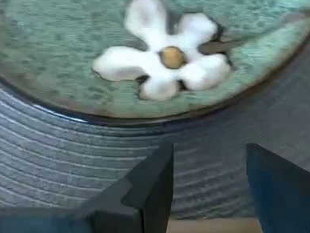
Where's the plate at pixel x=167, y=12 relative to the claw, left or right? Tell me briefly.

The plate at pixel x=167, y=12 lies to the gripper's left.

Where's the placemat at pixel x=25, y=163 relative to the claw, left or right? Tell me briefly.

The placemat at pixel x=25, y=163 lies to the gripper's left.

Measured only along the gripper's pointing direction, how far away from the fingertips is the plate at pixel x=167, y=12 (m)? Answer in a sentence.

Ignoring sideways offset, the plate at pixel x=167, y=12 is ahead of the fingertips along the gripper's pointing direction by 0.071 m.

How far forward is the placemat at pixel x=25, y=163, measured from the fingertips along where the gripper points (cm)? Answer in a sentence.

The fingertips would draw even with the placemat at pixel x=25, y=163 after a forward move of 2.1 cm.

